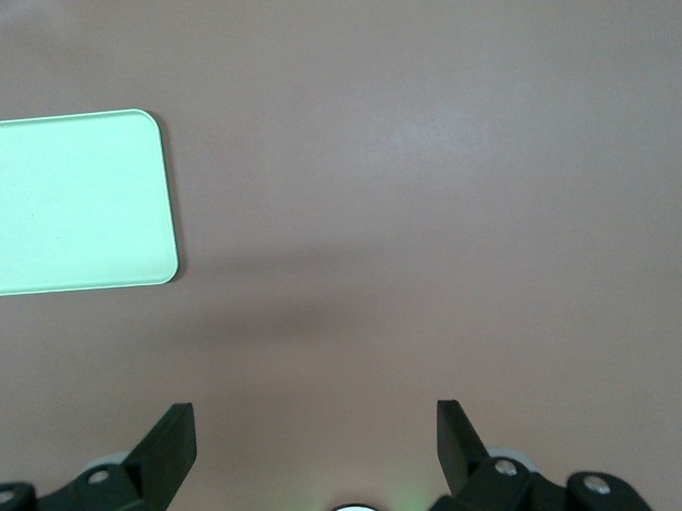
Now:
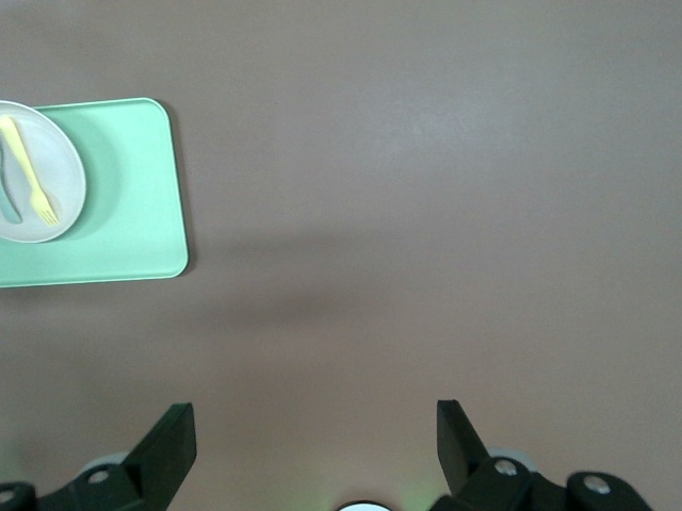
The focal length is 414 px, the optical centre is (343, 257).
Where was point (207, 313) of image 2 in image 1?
[196, 319]
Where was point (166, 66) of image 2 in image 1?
[156, 79]
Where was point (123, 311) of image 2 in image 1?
[112, 319]
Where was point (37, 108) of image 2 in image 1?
[29, 119]
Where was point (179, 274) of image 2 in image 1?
[169, 280]
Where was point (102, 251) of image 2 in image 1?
[92, 260]
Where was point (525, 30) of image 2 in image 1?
[499, 43]
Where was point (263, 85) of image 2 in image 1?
[250, 97]
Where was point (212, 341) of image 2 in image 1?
[202, 347]
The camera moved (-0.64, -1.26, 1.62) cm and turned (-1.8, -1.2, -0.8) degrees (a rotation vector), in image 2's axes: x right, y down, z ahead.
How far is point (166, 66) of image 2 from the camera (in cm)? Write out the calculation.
In image 1: (156, 79)
Lens distortion: small
With the camera's turn undone = (156, 79) rotated by (1.8, 1.2, 0.8) degrees = (166, 63)
Shift in y = 63 - 66 = -3 px, too small to triangulate
Depth by eye ≈ 58.1 cm
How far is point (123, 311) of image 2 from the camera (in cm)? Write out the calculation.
In image 1: (112, 319)
Lens distortion: small
With the camera's turn undone = (112, 319) rotated by (1.8, 1.2, 0.8) degrees = (123, 302)
Shift in y = 302 - 311 = -9 px, too small to triangulate
Depth by eye ≈ 66.2 cm
